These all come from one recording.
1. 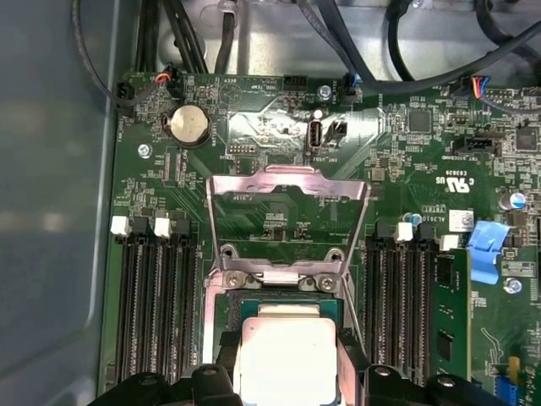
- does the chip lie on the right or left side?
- Right.
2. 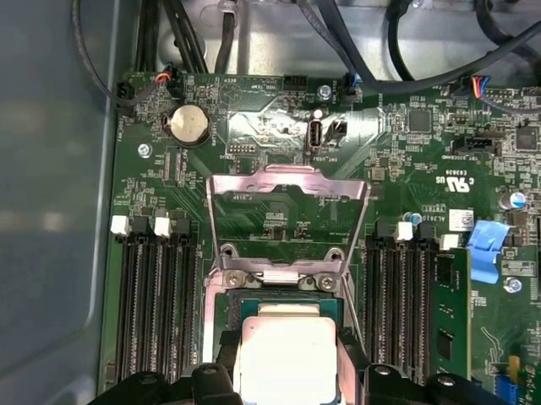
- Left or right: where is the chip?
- Right.
